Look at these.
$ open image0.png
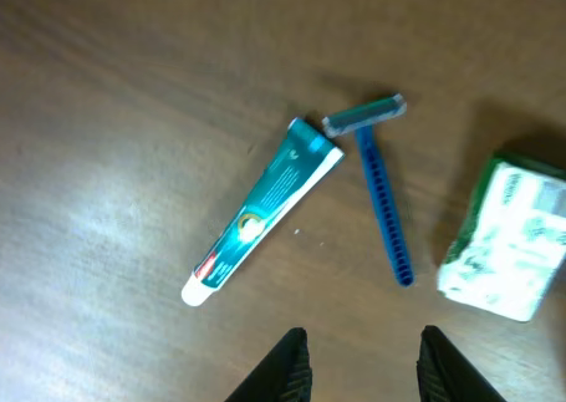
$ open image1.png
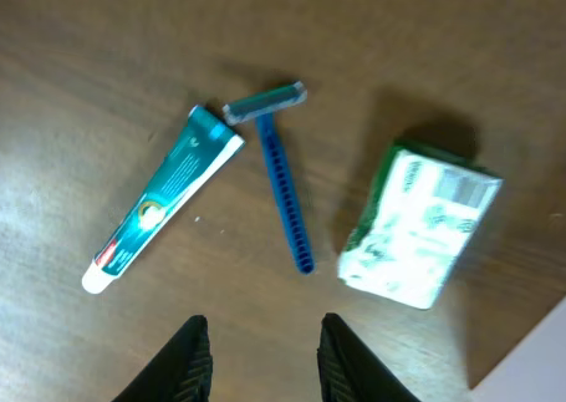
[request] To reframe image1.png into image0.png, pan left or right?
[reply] left
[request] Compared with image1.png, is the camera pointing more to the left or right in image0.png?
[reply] left
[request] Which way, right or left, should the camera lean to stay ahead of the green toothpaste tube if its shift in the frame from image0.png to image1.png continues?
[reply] left
